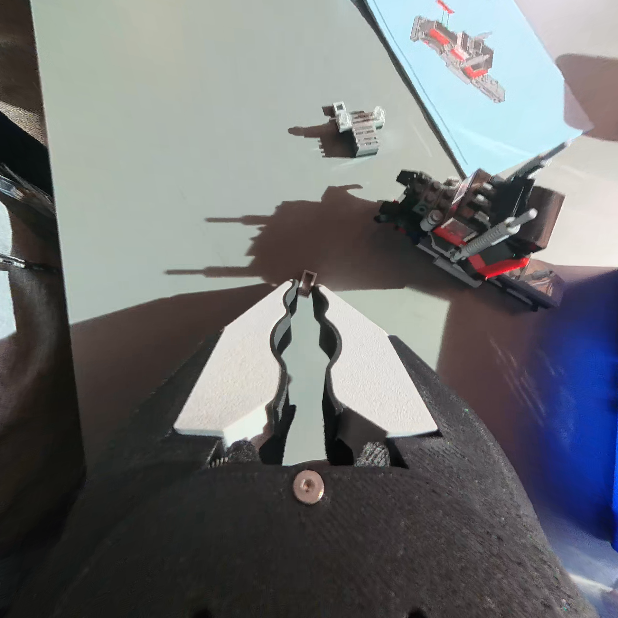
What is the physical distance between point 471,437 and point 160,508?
2.73 inches

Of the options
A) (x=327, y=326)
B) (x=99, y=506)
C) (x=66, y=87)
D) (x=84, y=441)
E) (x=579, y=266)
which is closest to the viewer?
(x=99, y=506)

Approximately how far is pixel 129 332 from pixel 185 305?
32mm

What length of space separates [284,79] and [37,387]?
0.797ft

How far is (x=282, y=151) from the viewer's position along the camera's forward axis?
17.2 centimetres

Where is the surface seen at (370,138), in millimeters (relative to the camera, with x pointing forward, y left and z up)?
(171, -41, 112)

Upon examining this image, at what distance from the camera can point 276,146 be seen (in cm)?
17.2

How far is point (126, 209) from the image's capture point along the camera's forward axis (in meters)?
0.153

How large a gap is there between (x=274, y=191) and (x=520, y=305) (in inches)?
7.24

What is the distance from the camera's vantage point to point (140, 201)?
155mm

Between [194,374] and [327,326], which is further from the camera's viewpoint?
[327,326]

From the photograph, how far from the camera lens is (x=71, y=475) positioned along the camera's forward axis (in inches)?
5.82

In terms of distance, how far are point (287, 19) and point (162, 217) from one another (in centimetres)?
17.2

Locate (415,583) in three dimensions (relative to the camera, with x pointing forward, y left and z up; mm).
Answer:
(40, -16, -42)

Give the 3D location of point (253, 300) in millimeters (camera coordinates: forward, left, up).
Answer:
(155, 33, 5)

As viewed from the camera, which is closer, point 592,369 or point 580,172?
point 592,369

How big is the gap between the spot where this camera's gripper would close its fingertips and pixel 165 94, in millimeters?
154

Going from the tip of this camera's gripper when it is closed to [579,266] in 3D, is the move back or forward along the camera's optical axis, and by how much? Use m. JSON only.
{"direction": "forward", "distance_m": 0.036}

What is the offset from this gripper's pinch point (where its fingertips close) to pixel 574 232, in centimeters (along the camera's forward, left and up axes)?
(3.9, -19.8, 4.2)

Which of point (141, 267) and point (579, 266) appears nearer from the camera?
point (141, 267)

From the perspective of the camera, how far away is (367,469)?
0.053 metres

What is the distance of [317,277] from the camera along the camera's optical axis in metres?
0.163

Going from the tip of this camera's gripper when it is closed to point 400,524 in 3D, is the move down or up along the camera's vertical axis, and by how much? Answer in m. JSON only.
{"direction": "down", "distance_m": 0.053}

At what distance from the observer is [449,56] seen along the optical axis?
199 mm

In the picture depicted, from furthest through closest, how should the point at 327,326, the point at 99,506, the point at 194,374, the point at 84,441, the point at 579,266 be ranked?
the point at 579,266 → the point at 84,441 → the point at 327,326 → the point at 194,374 → the point at 99,506

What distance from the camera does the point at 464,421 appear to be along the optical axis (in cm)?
6.8

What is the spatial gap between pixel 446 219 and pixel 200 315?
14.6 cm
